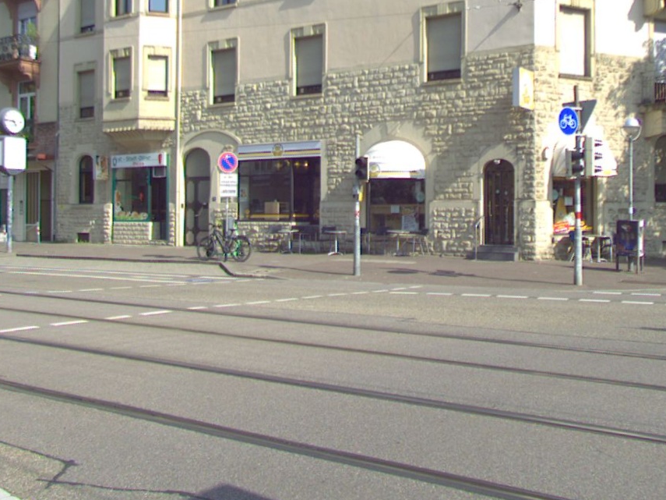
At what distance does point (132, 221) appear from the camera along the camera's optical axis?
30.3m

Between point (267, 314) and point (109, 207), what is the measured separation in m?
21.4

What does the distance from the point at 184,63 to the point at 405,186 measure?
369 inches

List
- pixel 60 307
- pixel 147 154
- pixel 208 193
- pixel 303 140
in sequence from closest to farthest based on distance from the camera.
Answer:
pixel 60 307 → pixel 303 140 → pixel 208 193 → pixel 147 154

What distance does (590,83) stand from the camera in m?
22.3

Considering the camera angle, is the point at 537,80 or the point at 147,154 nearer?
the point at 537,80

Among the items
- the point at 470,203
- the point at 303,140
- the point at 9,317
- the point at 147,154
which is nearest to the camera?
the point at 9,317

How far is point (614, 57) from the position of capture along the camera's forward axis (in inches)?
891

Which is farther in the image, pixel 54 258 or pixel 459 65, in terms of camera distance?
pixel 54 258

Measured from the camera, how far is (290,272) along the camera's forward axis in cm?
2027

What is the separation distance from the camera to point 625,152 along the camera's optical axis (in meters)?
22.9

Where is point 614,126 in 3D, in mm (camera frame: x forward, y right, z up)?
(22717, 8265, 3533)

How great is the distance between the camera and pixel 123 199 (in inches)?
1248

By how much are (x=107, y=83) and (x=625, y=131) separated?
18.8m

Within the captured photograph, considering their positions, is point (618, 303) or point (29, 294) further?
point (29, 294)

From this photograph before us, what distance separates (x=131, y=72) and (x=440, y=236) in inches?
537

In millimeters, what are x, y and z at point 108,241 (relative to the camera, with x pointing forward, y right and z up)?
(31151, -8982, 348)

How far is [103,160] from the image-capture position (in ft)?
102

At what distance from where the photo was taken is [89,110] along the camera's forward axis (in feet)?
105

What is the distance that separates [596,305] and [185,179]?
19.4 m

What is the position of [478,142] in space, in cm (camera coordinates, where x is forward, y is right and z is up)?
(2226, 420, 303)

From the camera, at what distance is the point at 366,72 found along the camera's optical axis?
2436cm

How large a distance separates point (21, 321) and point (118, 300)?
3030 millimetres
